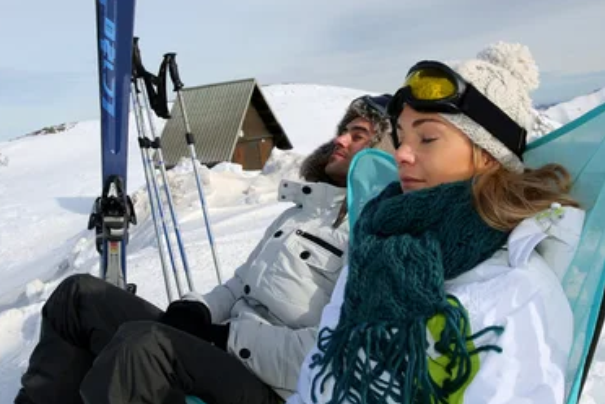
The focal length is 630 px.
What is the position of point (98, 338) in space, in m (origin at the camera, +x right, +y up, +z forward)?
(-0.81, -0.54, 2.51)

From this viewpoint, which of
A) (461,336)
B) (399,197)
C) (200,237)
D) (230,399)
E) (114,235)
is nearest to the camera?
(461,336)

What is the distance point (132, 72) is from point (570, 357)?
366 centimetres

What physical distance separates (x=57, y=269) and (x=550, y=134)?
29.6 ft

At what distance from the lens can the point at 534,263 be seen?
1421 millimetres

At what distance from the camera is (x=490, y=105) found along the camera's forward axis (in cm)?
159

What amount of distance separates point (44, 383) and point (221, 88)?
1819cm

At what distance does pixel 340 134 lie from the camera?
2.88 metres

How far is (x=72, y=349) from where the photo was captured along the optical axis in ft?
8.36

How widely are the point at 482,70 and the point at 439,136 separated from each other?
218 mm

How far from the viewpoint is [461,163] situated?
5.24 feet

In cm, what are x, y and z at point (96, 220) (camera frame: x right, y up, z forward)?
(-143, -13, 436)

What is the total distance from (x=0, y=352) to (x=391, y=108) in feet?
15.5

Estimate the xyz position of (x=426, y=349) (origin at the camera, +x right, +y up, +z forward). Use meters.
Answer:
(0.26, -0.31, 1.34)

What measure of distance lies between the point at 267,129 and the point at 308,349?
62.3 feet

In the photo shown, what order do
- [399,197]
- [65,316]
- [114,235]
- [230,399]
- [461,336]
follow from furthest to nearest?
[114,235] > [65,316] > [230,399] > [399,197] > [461,336]

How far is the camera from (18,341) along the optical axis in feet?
17.6

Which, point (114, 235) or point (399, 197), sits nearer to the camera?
point (399, 197)

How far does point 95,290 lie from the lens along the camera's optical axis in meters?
2.55

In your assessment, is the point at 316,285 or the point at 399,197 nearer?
the point at 399,197

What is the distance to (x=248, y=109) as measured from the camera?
784 inches

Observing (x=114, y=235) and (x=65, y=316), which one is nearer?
(x=65, y=316)

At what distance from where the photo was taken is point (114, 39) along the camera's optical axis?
4.38 m
